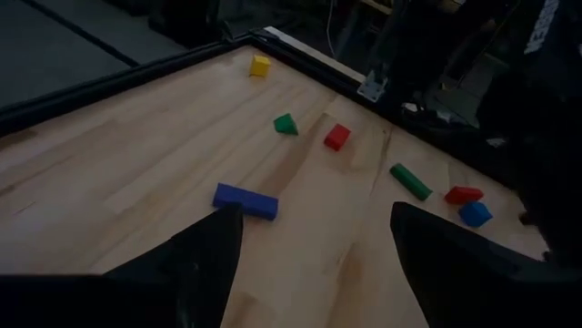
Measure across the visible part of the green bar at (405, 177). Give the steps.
Physical size ≈ 7.6 cm
Endpoints: (393, 166), (427, 197)
Size in the image = √((427 − 393)² + (197 − 166)²) = 46 px
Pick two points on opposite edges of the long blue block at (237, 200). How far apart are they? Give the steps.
Physical size ≈ 7.4 cm
Endpoints: (214, 194), (277, 211)
Size in the image = √((277 − 214)² + (211 − 194)²) = 65 px
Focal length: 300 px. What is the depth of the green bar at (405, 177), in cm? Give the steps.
Depth = focal length × physical size / size in the image = 300 × 7.6 / 46 = 49.6 cm
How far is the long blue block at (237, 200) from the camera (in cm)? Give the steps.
Depth = focal length × physical size / size in the image = 300 × 7.4 / 65 = 34.2 cm
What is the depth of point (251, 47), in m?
0.697
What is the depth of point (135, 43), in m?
2.147
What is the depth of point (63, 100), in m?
0.355
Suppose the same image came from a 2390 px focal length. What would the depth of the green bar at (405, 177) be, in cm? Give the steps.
Depth = focal length × physical size / size in the image = 2390 × 7.6 / 46 = 394.9 cm
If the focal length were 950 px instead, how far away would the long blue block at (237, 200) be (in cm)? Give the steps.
Depth = focal length × physical size / size in the image = 950 × 7.4 / 65 = 108.2 cm
